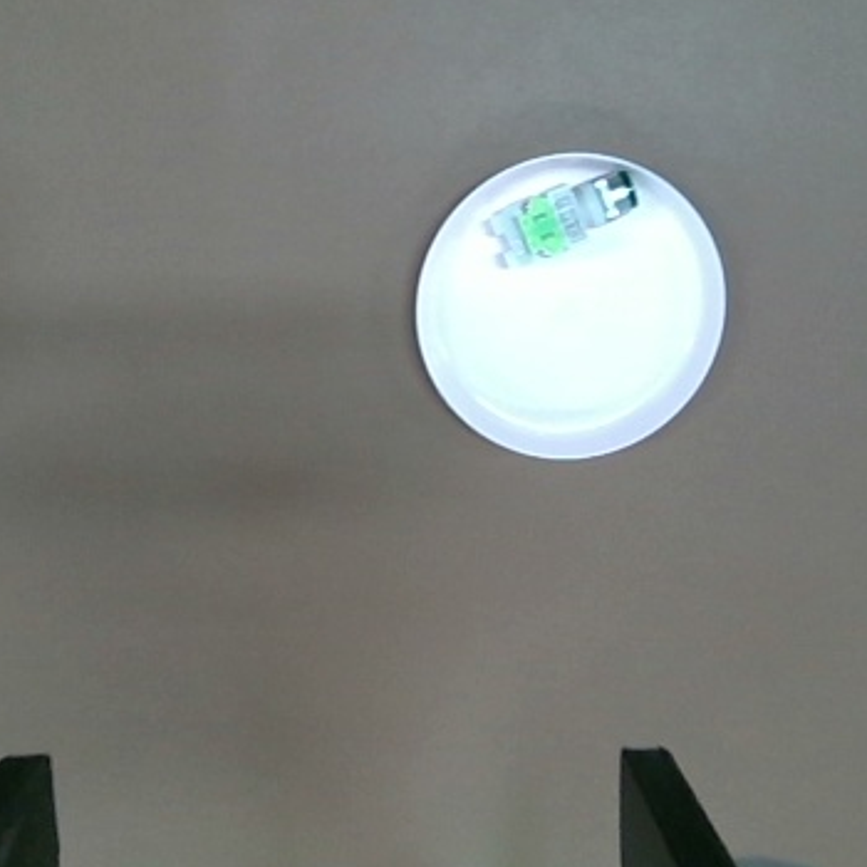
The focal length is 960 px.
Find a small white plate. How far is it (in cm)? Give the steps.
Position in the image: (563, 355)
Opposite edges: (417, 305), (724, 305)
Span in pixels = 724 - 417 = 307 px
Real span ~ 18.5 cm
Distance = focal length * real span / span in pixels = 960 * 18.5 / 307 = 57.9 cm
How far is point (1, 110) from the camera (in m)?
0.564
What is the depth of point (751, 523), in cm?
62.1
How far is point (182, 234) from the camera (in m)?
0.581
